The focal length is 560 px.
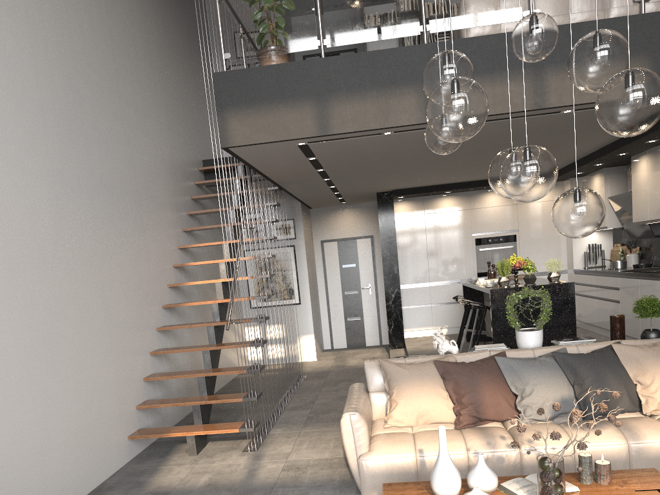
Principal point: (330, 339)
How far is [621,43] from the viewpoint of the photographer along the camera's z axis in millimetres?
2251

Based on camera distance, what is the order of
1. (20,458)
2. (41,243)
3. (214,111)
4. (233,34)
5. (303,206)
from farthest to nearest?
(303,206) > (214,111) > (233,34) > (41,243) > (20,458)

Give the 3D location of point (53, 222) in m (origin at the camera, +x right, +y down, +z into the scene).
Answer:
(-2.09, -0.89, 4.28)

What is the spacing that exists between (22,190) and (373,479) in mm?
3123

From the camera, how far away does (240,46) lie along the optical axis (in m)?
4.67

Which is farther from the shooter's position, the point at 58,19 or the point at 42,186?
the point at 58,19

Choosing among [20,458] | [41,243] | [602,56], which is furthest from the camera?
[41,243]

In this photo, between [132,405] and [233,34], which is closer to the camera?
[233,34]

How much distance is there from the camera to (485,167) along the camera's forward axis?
732 cm

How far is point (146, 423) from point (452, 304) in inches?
221

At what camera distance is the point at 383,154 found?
18.8ft

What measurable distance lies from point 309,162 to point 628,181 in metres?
4.52

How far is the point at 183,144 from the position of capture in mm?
7326

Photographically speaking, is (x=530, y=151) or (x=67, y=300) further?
(x=67, y=300)

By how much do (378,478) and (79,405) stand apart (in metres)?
2.44

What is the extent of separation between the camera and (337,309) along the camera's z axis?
34.9 ft

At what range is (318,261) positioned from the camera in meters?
10.6

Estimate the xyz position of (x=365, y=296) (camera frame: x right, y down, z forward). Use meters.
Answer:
(0.67, -0.81, 10.56)

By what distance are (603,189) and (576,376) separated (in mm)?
5010

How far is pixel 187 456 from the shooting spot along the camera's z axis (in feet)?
16.8

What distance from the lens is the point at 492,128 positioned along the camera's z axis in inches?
197

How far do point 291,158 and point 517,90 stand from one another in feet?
7.03

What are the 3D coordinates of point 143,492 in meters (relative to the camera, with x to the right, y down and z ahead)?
(-1.44, 1.18, 4.36)
